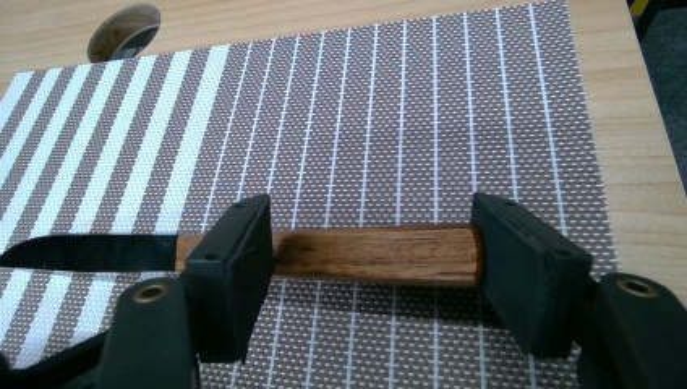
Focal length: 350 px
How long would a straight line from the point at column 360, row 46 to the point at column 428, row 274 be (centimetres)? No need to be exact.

Roughly 11 cm.

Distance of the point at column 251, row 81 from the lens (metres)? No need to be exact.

The depth is 0.17 m.

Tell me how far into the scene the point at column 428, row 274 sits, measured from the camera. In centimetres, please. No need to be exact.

Its depth is about 9 cm.

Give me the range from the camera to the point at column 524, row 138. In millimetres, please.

Maybe 123 mm.

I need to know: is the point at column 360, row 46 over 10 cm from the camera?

yes

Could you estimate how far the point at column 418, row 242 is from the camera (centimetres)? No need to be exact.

It's roughly 9 cm from the lens.

